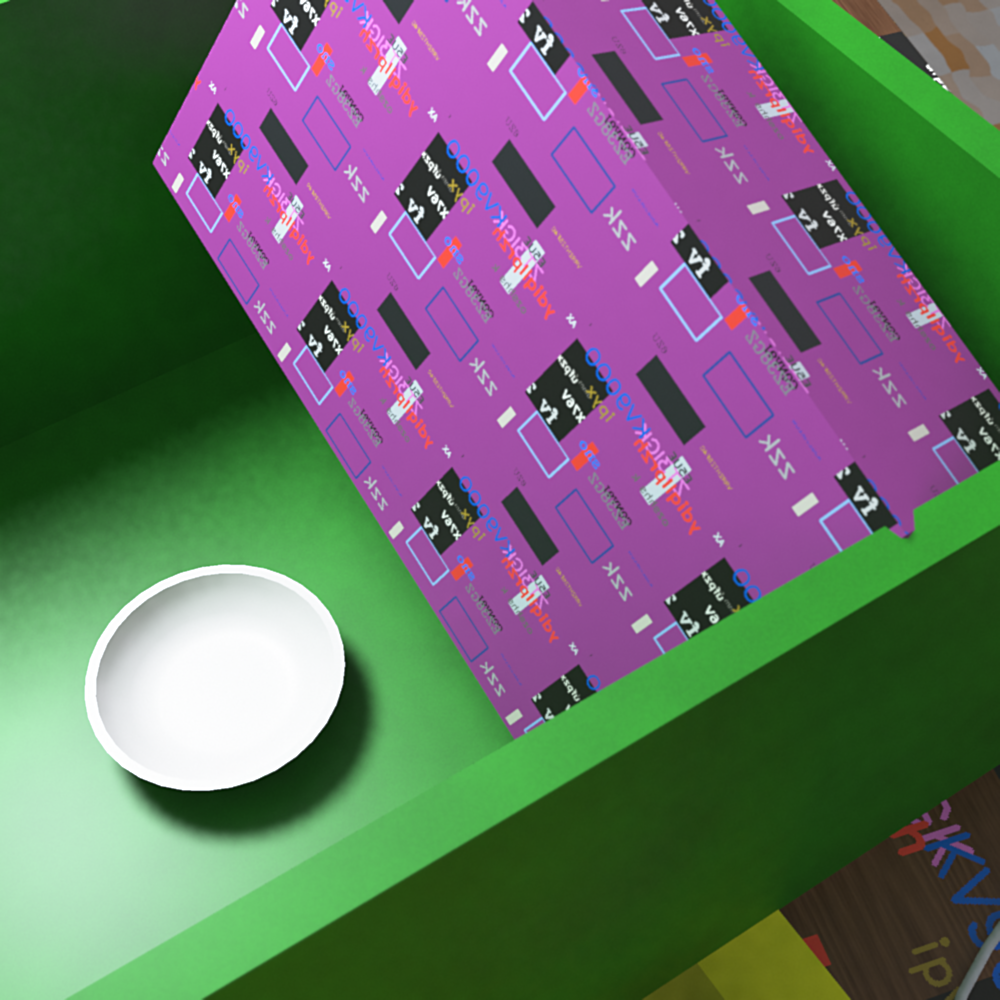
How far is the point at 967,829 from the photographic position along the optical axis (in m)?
0.451

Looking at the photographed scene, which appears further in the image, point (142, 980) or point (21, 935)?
point (21, 935)

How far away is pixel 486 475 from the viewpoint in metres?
0.391

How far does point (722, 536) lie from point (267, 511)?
225 millimetres

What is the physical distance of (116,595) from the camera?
19.85 inches

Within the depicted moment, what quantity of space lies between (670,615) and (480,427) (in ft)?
0.231

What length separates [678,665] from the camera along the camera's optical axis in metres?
0.292

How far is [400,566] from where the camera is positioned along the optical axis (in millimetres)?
509

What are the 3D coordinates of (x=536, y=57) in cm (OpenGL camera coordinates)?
(0.8, 9.9, -33.6)

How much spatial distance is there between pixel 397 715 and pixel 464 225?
174mm

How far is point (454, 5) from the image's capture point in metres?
0.349

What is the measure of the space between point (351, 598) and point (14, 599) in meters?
0.114

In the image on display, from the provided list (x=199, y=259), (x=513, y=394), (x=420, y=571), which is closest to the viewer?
(x=513, y=394)

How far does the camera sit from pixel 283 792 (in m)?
0.460

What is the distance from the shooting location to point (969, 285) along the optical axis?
1.318 feet

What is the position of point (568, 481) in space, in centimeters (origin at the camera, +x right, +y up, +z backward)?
(1.7, 0.5, -37.0)

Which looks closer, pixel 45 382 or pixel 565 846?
pixel 565 846
